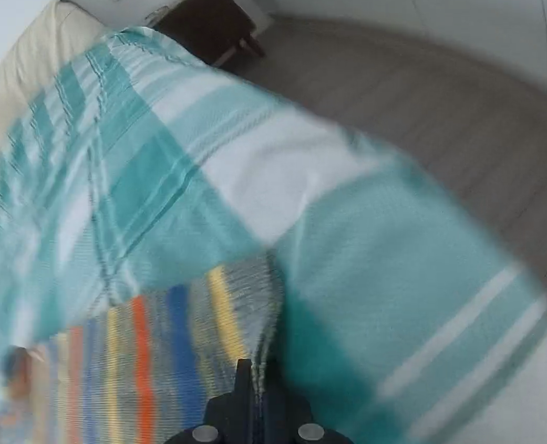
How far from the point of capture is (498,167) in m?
0.568

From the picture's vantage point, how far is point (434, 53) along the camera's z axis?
0.814 meters

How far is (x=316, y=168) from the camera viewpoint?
0.141 meters

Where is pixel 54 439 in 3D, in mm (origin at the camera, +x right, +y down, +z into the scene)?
(-164, 153, 158)

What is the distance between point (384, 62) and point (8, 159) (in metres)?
1.502

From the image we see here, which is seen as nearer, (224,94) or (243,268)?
(243,268)

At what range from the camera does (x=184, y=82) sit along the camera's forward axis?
0.940ft

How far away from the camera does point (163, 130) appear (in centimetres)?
24.2

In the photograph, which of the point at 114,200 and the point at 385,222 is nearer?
the point at 385,222

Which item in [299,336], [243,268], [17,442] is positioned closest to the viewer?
[299,336]

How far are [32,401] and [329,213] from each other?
297 mm

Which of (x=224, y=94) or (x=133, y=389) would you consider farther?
(x=224, y=94)

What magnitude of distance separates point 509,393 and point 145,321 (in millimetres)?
159

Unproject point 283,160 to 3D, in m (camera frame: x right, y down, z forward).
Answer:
(0.005, -0.029, 0.152)

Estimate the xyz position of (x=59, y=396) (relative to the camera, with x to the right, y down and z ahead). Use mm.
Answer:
(-158, 120, 172)

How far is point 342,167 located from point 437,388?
0.305 ft

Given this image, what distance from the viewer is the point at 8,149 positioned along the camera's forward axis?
1064mm

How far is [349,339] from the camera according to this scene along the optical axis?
0.098 metres

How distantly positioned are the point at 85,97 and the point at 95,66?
0.215 meters

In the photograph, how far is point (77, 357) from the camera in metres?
0.175

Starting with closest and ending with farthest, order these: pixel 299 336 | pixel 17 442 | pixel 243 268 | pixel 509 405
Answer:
pixel 509 405 → pixel 299 336 → pixel 243 268 → pixel 17 442

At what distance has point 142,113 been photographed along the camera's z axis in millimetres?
300

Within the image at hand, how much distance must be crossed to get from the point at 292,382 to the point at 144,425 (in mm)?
81
